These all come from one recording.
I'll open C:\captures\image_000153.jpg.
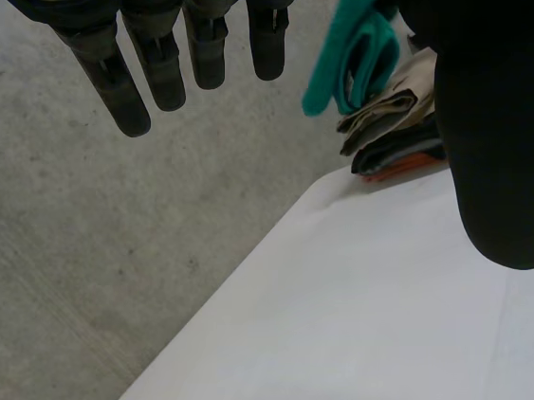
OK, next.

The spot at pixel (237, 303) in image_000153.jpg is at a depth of 0.62 m.
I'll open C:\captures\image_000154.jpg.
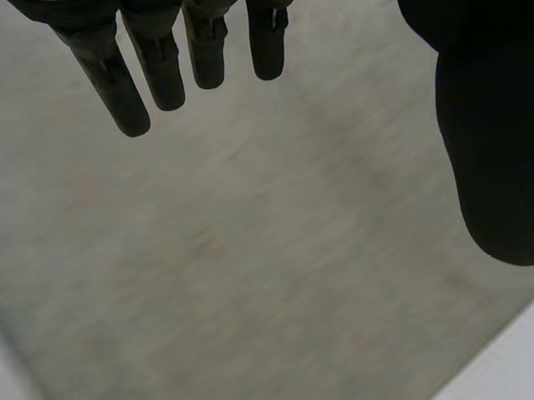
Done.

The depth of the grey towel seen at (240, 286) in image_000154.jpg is 0.57 m.
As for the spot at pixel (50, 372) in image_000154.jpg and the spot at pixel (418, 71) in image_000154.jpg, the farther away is the spot at pixel (418, 71) in image_000154.jpg.
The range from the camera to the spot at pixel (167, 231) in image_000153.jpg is 0.72 m.
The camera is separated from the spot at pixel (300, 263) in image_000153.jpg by 0.60 m.
